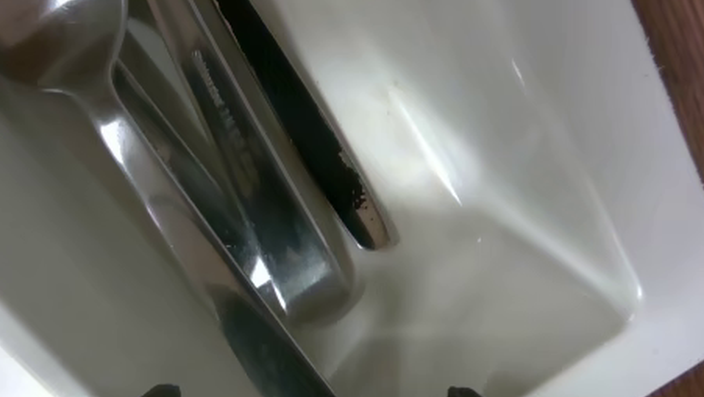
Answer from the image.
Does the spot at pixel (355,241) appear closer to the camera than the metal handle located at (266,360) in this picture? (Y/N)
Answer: N
